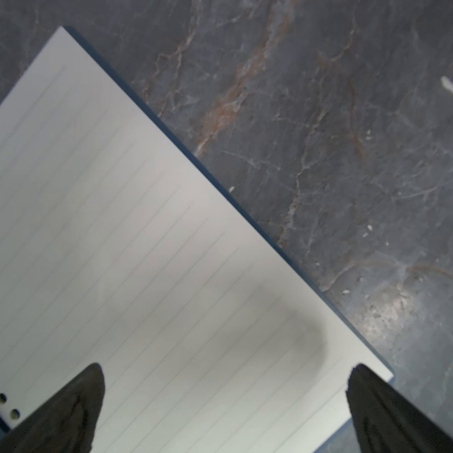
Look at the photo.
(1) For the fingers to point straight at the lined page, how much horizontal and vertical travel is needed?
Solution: 1.9 inches left and 1.1 inches up, then it's aligned.
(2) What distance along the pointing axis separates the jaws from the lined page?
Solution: Around 1.6 inches forward.
